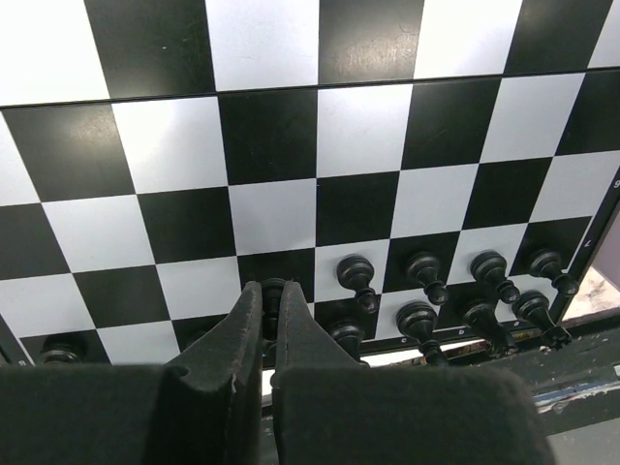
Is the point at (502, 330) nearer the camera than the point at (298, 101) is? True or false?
false
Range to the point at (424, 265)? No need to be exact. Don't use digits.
eighteen centimetres
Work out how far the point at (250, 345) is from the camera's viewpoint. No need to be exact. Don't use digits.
nine centimetres
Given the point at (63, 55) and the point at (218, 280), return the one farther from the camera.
the point at (218, 280)
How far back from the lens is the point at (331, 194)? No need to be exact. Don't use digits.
sixteen centimetres
